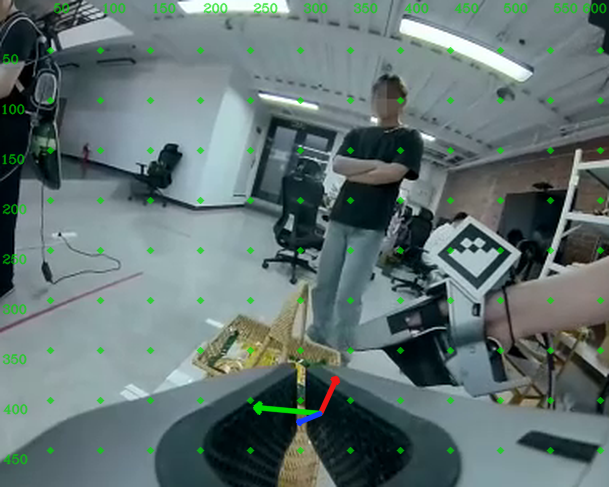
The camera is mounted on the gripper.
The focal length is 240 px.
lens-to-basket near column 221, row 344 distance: 0.33 m
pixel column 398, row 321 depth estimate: 0.23 m
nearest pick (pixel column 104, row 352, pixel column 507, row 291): pixel column 507, row 291
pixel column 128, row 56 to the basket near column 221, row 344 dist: 6.16 m
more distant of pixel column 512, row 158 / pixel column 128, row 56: pixel column 128, row 56
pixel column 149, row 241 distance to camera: 2.16 m
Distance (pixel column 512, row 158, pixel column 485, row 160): 0.63 m
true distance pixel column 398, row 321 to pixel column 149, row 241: 2.53 m
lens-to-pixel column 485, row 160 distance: 3.63 m
